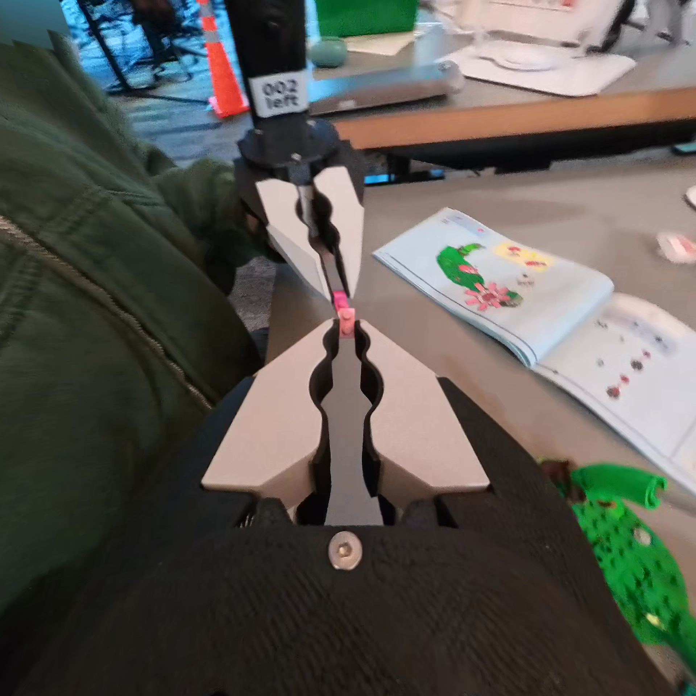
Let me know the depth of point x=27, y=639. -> 4.4 inches
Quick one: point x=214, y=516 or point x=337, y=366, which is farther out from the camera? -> Point x=337, y=366
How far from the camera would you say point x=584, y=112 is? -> 13.7 inches
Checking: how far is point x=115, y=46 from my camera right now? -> 136.0 inches
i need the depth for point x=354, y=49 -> 20.3 inches
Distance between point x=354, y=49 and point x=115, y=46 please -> 198.7 inches
